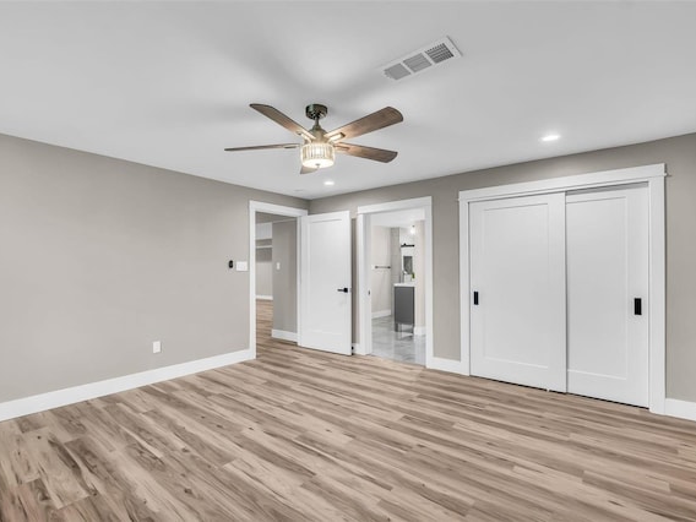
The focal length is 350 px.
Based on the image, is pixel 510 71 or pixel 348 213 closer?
pixel 510 71

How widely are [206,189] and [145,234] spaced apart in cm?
102

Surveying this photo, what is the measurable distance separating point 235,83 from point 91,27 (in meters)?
0.77

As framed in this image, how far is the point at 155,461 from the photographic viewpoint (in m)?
2.39

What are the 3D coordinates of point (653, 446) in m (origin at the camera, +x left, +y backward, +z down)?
(-2.28, -2.64, 1.39)

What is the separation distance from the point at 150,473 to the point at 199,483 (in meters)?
0.37

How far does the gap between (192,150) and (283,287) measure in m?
3.45

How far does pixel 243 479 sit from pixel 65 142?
3432 millimetres

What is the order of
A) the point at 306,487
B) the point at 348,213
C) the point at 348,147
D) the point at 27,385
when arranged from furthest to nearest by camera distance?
1. the point at 348,213
2. the point at 27,385
3. the point at 348,147
4. the point at 306,487

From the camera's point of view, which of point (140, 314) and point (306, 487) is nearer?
point (306, 487)

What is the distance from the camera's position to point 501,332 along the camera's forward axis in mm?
4121

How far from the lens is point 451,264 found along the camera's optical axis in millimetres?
4487

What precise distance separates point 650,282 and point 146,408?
490 cm

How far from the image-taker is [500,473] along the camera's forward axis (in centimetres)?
228

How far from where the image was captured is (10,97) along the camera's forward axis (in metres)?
2.41

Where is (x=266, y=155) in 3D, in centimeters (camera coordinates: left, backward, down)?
(86, -364, -112)

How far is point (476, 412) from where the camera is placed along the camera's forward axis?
325cm

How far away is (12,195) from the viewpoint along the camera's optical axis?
3.09m

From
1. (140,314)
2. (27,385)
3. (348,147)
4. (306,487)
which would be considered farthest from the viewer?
(140,314)

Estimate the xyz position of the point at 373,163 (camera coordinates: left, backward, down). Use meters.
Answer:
(-0.28, -3.98, -1.12)

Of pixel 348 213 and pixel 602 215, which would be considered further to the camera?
pixel 348 213

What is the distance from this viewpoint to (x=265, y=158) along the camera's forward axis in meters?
3.76

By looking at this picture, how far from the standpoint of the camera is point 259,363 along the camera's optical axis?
16.1ft
